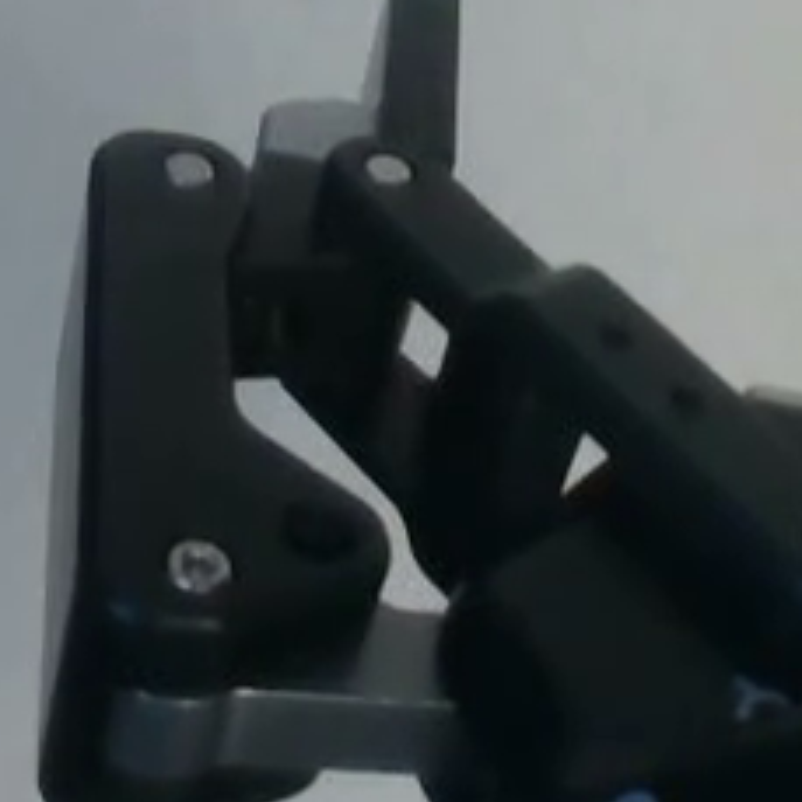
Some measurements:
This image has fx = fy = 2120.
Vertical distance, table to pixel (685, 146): 0.0 cm
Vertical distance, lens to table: 41.2 cm
